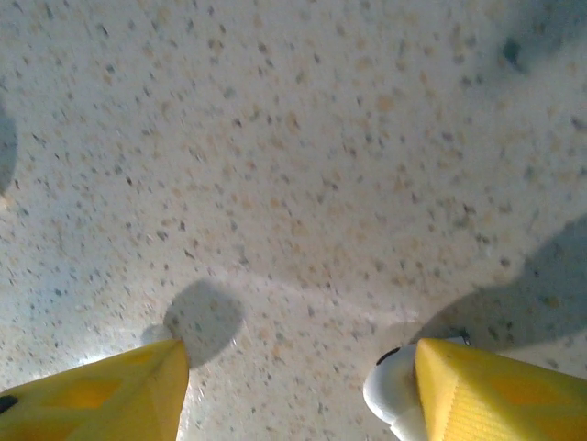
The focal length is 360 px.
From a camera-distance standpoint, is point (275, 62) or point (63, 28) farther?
point (63, 28)

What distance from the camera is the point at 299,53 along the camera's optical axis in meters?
0.089

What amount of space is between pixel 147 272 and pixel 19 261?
0.242 feet

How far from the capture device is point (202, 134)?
0.106 metres

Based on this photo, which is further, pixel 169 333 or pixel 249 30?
pixel 169 333

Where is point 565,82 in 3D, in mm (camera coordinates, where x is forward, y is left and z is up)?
(72, -55, 29)

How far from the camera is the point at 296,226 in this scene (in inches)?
4.09

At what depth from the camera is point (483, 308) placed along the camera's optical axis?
9.2cm

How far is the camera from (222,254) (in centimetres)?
11.7

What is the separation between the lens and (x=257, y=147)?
0.101 metres

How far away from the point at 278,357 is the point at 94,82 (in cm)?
10.8

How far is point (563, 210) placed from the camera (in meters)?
0.079

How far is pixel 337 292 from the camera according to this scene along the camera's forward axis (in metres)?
0.106

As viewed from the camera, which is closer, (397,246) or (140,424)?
(140,424)

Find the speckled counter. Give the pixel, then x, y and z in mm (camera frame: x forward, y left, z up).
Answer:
(293, 138), at (96, 0, 23)

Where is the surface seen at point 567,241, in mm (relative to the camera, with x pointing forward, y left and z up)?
(81, -62, -4)

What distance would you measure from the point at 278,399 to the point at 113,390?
0.074m

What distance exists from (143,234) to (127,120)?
0.039m
